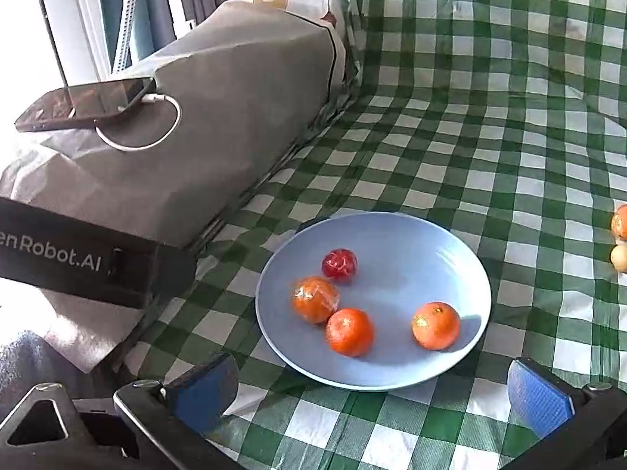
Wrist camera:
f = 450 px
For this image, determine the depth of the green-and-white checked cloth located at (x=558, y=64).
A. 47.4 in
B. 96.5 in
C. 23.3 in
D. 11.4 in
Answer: C
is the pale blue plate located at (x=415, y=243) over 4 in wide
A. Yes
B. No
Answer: A
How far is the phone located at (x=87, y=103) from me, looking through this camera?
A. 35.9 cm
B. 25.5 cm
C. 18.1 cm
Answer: A
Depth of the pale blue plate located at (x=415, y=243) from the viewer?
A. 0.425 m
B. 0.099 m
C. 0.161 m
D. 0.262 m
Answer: A
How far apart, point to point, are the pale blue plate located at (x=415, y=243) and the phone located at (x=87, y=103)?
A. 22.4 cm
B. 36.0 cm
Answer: B
